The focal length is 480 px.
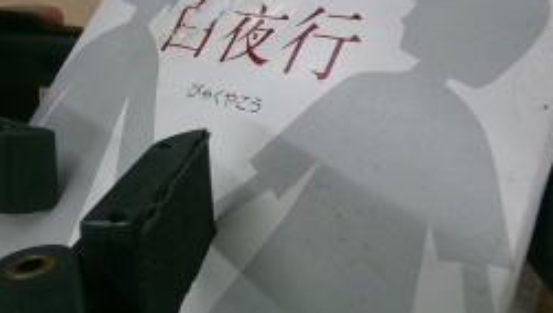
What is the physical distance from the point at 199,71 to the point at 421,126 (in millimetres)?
61

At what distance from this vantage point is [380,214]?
3.17 inches

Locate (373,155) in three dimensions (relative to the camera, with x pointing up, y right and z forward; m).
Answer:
(0.000, 0.018, 0.085)

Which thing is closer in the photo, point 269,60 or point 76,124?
point 269,60

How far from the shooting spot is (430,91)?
0.08 m

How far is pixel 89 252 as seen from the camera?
0.07m

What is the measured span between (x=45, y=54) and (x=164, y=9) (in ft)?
0.23

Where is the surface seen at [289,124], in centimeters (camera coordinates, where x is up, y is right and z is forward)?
(0.7, 0.3, 9.7)

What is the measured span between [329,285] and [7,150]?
0.09 m

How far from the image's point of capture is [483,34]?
84 mm

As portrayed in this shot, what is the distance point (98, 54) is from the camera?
0.16 metres

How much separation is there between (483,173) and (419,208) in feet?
0.04

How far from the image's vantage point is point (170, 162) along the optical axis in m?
0.08

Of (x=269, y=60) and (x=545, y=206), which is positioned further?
(x=269, y=60)

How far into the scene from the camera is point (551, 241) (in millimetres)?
75

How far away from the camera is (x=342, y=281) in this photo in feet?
0.26
